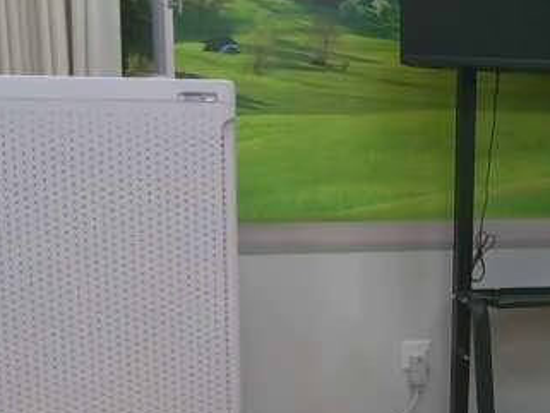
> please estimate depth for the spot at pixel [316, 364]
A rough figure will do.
Roughly 188 cm
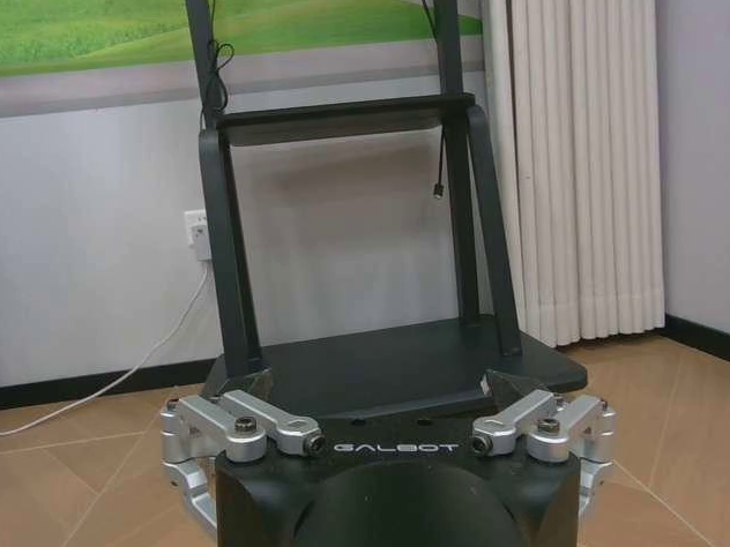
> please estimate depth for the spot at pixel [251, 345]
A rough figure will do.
Roughly 102 cm
